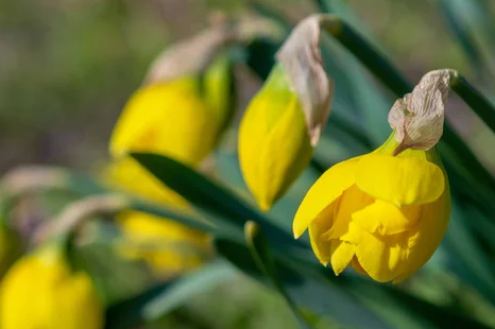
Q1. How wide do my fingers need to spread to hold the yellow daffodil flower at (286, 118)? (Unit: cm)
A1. 2.0

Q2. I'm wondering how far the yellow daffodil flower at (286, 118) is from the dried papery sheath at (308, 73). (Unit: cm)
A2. 1.3

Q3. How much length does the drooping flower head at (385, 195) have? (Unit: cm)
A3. 5.3

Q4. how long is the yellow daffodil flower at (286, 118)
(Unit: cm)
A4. 5.2

